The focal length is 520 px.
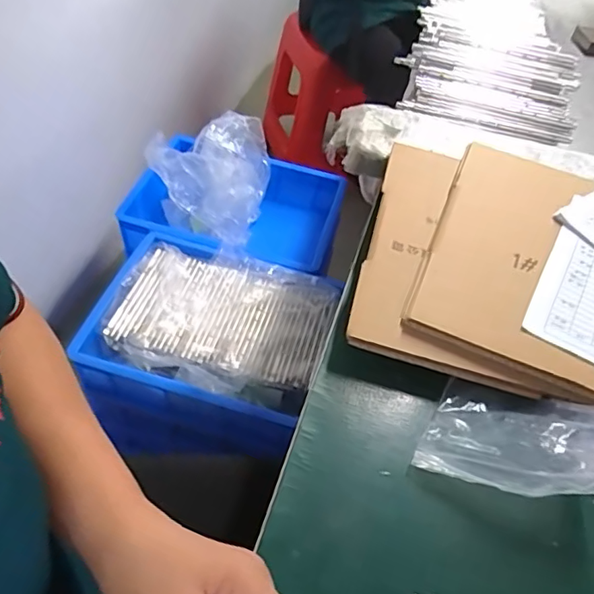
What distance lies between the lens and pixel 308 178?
1210mm

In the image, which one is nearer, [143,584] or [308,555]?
[143,584]

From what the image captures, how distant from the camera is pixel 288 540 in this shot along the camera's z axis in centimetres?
35.5

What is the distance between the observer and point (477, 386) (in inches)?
17.38

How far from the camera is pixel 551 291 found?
47.1 centimetres

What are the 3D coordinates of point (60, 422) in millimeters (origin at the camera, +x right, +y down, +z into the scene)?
(-145, 77, 321)

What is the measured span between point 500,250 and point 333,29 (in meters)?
1.162

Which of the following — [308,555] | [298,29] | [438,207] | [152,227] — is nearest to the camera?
[308,555]

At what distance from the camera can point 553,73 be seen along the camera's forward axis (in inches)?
28.63

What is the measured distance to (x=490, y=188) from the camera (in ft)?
1.814

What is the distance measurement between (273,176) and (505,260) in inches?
32.37

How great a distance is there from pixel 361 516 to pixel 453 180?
14.27 inches

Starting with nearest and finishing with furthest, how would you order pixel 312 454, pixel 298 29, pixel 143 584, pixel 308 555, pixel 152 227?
pixel 143 584 < pixel 308 555 < pixel 312 454 < pixel 152 227 < pixel 298 29

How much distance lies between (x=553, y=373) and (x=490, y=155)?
28.4 centimetres

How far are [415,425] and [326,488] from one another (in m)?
0.090

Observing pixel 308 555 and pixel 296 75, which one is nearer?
pixel 308 555

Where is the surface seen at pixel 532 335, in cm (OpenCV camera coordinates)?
(20.0, 3.2, 44.3)

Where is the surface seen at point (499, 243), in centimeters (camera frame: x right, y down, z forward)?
(19.7, -5.2, 50.8)

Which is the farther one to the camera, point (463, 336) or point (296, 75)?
point (296, 75)

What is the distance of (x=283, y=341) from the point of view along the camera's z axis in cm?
85.5

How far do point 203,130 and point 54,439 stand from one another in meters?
0.841

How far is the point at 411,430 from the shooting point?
414mm

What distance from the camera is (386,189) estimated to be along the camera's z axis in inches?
22.00
